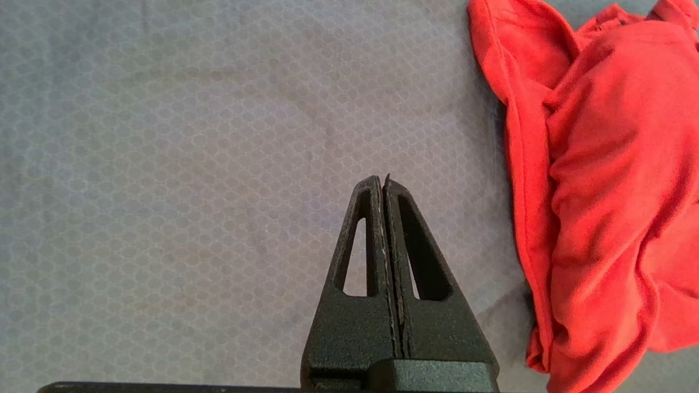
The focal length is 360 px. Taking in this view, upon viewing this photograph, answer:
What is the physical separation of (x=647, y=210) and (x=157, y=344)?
30.8 cm

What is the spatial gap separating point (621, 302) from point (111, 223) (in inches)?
12.24

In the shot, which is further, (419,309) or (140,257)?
(140,257)

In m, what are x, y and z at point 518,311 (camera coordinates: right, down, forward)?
(0.128, 0.087, 0.268)

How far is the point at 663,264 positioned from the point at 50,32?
427mm

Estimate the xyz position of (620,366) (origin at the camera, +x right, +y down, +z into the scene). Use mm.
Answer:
(180, 113, 235)

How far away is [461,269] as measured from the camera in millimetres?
255

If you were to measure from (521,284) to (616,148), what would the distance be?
0.114m

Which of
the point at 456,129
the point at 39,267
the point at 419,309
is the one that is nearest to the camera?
the point at 419,309

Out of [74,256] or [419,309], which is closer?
[419,309]

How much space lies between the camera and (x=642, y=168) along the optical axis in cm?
21.7

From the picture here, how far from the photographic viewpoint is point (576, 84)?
0.245 metres

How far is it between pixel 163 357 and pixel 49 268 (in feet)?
0.252

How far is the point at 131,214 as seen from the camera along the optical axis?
0.197 m

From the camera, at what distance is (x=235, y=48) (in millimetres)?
214

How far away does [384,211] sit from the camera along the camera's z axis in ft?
0.355

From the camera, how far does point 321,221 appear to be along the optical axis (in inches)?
9.09

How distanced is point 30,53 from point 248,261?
0.158 metres

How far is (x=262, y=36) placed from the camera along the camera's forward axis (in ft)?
0.716

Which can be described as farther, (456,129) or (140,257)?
(456,129)

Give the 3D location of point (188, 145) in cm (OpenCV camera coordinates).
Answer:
(-9.3, -2.9, 20.5)

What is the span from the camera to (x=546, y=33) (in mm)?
266

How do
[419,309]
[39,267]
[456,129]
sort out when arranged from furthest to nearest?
1. [456,129]
2. [39,267]
3. [419,309]
